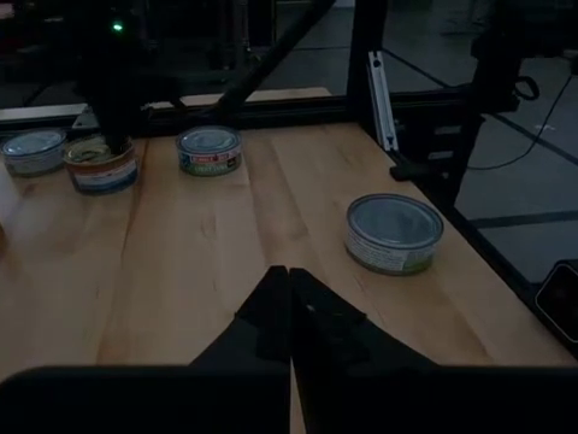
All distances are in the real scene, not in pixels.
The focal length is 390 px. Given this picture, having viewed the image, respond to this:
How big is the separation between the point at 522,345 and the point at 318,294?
0.27m

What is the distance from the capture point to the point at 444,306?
0.32m

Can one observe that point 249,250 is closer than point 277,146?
Yes

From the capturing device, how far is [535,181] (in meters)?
2.14

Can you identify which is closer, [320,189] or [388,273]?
[388,273]

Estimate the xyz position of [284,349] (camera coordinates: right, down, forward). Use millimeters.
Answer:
(-1, 21, 63)

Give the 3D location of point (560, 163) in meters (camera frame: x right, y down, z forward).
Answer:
(1.526, -0.302, 2.313)

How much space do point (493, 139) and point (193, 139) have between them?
98.04 inches

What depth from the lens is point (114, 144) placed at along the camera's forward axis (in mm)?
440

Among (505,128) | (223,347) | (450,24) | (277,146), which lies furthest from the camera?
(450,24)

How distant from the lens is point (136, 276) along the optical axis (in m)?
0.34

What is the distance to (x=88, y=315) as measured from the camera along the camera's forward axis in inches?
11.84

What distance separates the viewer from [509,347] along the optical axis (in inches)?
11.50

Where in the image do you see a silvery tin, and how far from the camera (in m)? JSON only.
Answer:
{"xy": [393, 232], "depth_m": 0.351}

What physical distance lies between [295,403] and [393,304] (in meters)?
0.12

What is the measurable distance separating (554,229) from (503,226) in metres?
0.21

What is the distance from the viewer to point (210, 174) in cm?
48.7

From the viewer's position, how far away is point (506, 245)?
1703 millimetres
